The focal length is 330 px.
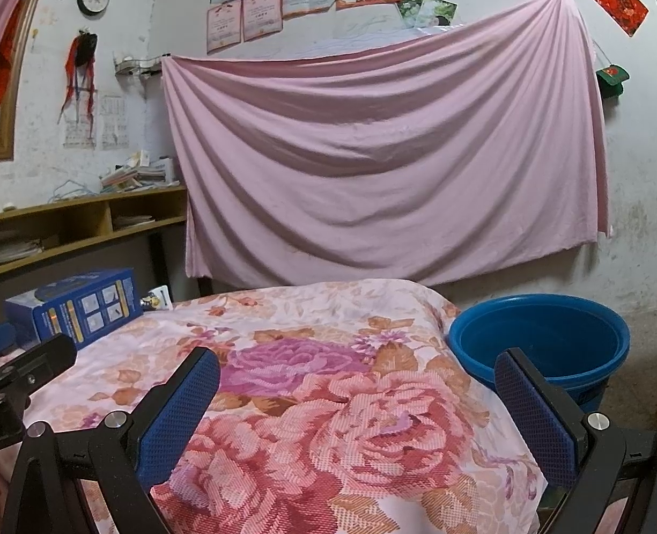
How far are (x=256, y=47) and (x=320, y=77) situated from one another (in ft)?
1.278

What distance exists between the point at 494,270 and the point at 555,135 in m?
0.596

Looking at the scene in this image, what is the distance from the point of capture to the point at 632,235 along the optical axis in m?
1.011

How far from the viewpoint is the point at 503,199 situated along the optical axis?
108.4 cm

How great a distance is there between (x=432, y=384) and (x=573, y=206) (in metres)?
1.193

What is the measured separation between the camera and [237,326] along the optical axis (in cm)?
40.6

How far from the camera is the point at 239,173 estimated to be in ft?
4.180

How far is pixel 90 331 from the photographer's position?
1.142 feet

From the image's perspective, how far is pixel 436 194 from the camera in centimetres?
117.0

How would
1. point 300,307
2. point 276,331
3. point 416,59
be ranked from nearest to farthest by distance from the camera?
point 276,331 → point 300,307 → point 416,59

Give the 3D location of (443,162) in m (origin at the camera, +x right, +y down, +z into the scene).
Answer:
(0.425, -0.388, 1.137)

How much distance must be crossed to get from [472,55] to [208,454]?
1382 mm

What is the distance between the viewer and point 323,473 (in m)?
0.155

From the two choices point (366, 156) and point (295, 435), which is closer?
point (295, 435)

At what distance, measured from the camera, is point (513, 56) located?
37.25 inches

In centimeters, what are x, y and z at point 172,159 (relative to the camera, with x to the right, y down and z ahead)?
(-73.5, -49.0, 135.8)

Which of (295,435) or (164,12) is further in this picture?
(164,12)

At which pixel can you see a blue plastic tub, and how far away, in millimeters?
[539,341], 480 millimeters
